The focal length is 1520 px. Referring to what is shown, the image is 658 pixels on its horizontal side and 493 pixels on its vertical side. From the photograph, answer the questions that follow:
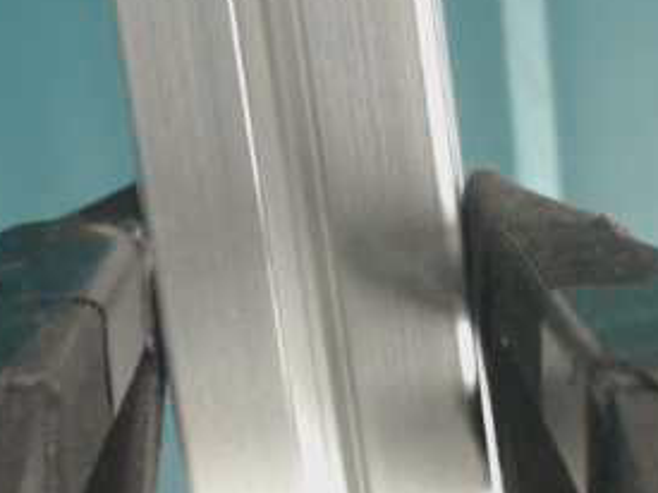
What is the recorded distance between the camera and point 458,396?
149mm

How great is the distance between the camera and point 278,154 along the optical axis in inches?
5.71

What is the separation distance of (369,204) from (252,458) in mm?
28

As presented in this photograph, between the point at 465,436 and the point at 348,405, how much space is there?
12 millimetres

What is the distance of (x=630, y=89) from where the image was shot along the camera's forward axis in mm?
452

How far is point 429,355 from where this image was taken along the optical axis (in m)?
0.148

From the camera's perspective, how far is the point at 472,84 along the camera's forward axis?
1.494 ft

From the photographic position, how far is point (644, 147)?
1.494ft

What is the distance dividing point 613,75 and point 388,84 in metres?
0.321

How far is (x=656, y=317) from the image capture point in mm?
99

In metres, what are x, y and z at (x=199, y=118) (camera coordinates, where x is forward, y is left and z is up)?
(0.144, 0.012, 0.012)

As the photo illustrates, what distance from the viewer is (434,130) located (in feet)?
0.470

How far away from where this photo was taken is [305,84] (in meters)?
0.143

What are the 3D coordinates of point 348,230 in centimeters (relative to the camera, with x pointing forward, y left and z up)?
(14.6, -0.2, 0.1)

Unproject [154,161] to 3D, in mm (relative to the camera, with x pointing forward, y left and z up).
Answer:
(146, 17, 8)
